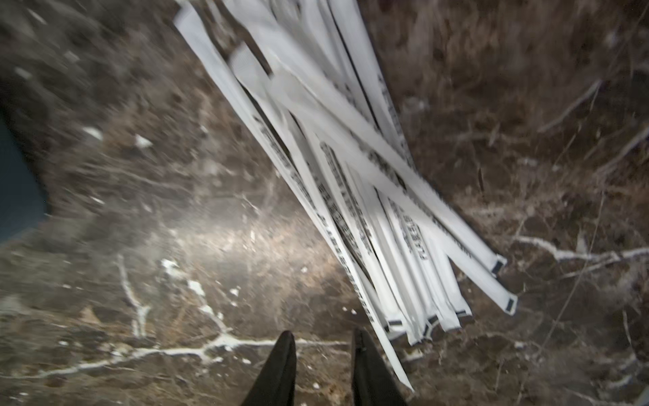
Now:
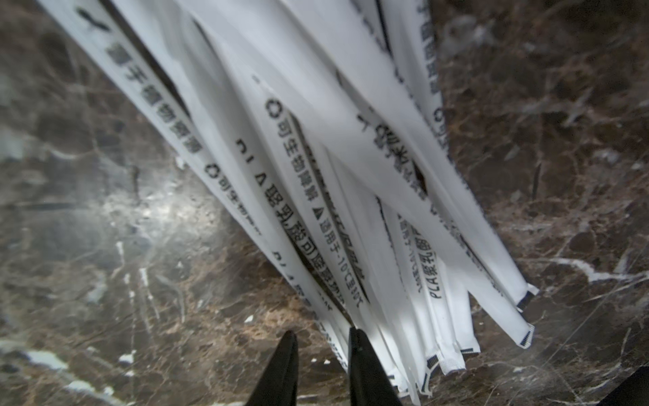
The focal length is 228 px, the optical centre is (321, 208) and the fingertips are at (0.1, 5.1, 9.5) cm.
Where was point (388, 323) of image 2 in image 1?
[392, 276]
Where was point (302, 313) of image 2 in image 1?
[336, 268]
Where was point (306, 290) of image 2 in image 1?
[341, 251]
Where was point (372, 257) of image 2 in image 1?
[376, 224]
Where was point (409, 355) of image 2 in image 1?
[411, 307]
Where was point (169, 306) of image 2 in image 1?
[262, 256]
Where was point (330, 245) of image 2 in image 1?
[351, 214]
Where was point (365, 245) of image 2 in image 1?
[370, 215]
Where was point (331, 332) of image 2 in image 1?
[358, 283]
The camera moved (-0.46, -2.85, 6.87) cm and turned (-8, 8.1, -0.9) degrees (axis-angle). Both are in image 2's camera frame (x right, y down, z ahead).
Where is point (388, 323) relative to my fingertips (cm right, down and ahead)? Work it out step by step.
Same point in image 1: (392, 276)
Lens distortion: small
Corrected for the turn = (392, 276) rotated by (8, -8.1, 0.9) degrees = (356, 242)
Disparity in y = 242 - 323 = -81 px
Pixels from centre = 242 - 208 = 34 px
Depth = (focal length * move down - pixels from centre * move ahead) / disparity = (228 * (-2.85) - 34 * 6.87) / (-81) = (-649.8 - 233.58) / (-81) = -883.38 / (-81) = 10.9 cm
Right of the camera: about 3.2 cm
Down from the camera: about 5.1 cm
Offset = (right, down, depth) - fingertips = (3.2, 5.1, 10.9) - (0.1, 5.1, 9.5) = (3.1, 0.0, 1.4) cm
If I closed now, would that point be between the fingertips? maybe
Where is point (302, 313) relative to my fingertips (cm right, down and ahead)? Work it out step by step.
Same point in image 1: (336, 268)
Lens distortion: small
Corrected for the turn = (336, 268) rotated by (8, -8.1, 0.9) degrees = (303, 235)
Disparity in y = 235 - 313 = -78 px
Pixels from centre = 235 - 208 = 27 px
Depth = (focal length * move down - pixels from centre * move ahead) / disparity = (228 * (-2.85) - 27 * 6.87) / (-78) = (-649.8 - 185.49) / (-78) = -835.29 / (-78) = 10.7 cm
Right of the camera: about -0.9 cm
Down from the camera: about 4.6 cm
Offset = (right, down, depth) - fingertips = (-0.9, 4.6, 10.7) - (0.1, 5.1, 9.5) = (-1.0, -0.5, 1.2) cm
If I closed now, would that point be between the fingertips? maybe
